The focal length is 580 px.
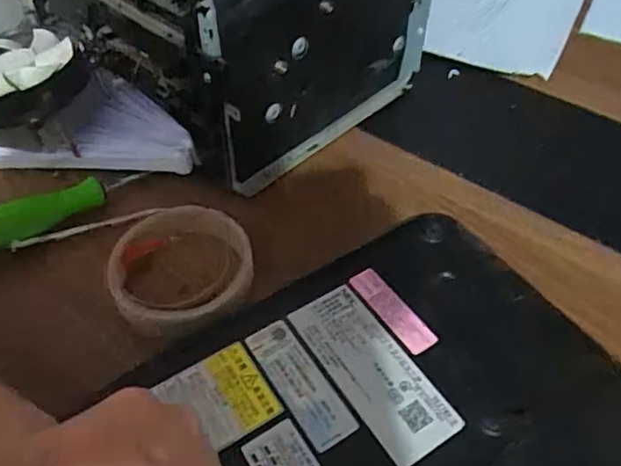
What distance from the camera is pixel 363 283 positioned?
329 millimetres

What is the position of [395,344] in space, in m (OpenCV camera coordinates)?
(0.044, 0.057, 0.305)

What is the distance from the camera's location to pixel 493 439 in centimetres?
27.7

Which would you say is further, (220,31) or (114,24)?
(114,24)

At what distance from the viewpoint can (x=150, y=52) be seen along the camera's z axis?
0.397 m

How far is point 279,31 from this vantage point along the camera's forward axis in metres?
0.355

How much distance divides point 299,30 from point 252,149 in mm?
87

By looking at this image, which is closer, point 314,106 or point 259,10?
point 259,10

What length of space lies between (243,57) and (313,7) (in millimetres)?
61

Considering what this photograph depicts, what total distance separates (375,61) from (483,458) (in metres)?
0.308

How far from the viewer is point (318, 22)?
0.376m

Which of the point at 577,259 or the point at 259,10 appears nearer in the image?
the point at 259,10

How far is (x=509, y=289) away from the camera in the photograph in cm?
33.0

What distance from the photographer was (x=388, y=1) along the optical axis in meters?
0.428

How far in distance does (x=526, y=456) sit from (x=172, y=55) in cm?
30.4

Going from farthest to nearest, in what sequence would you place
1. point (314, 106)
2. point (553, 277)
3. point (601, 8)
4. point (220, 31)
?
point (601, 8) → point (314, 106) → point (553, 277) → point (220, 31)

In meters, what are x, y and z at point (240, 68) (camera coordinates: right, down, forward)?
(-0.042, -0.099, 0.345)

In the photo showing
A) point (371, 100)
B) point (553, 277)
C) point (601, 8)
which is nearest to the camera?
point (553, 277)

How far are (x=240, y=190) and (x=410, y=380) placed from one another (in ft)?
0.599

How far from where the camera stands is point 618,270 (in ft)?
1.247

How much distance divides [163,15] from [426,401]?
275mm

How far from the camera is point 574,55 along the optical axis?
1.730 feet

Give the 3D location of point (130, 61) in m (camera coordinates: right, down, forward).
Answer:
(-0.131, -0.125, 0.413)
